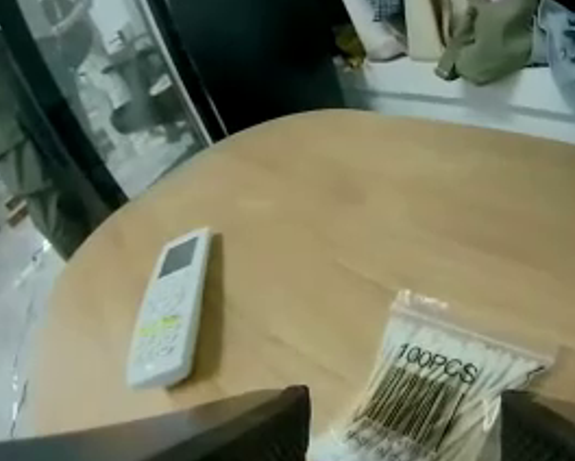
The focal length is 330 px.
[request] I'd like the distance from the camera to the point at (321, 264).
[A] 25 cm
[B] 48 cm
[reply] A
[request] How much deeper does the point at (210, 38) sit in the image than the point at (478, 235)?
[A] 221 cm
[B] 50 cm
[C] 105 cm
[reply] B
[request] If I'm looking through this camera, how far away is the point at (194, 181)?
[A] 46 cm
[B] 26 cm
[reply] A
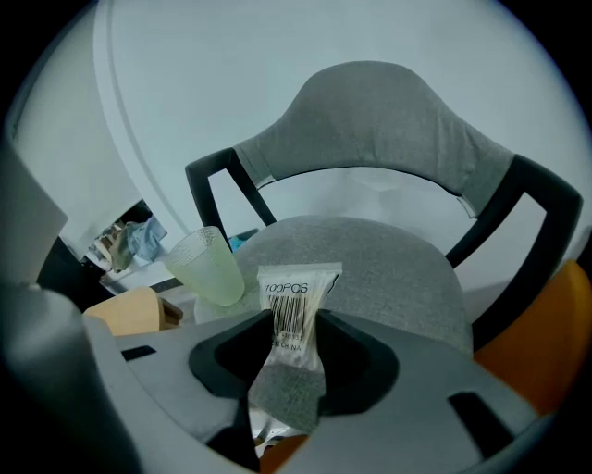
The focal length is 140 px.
[request] I'd like the distance from the camera to the point at (304, 258).
[A] 40 cm
[B] 114 cm
[C] 68 cm
[D] 24 cm
[reply] D
[request] How much deeper does the point at (271, 203) sit in the image than the point at (225, 236)?
[A] 12 cm
[B] 20 cm
[C] 35 cm
[reply] C
[request] If I'm looking through this camera, how far away is the point at (420, 166)?
[A] 22 cm
[B] 15 cm
[C] 11 cm
[reply] A
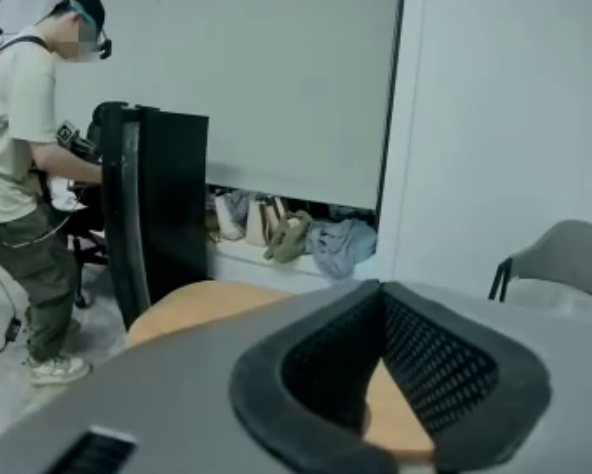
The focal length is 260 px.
[request] I'd like the distance from the camera to the point at (350, 138).
[A] 133 cm
[B] 80 cm
[C] 222 cm
[D] 48 cm
[reply] A
[request] How much deeper does the point at (173, 93) sit in the image than the point at (389, 115)?
[A] 66 cm
[B] 102 cm
[C] 43 cm
[reply] C
[request] If I'm looking through this camera, how far away is the point at (523, 75)?
[A] 118 cm
[B] 76 cm
[reply] B
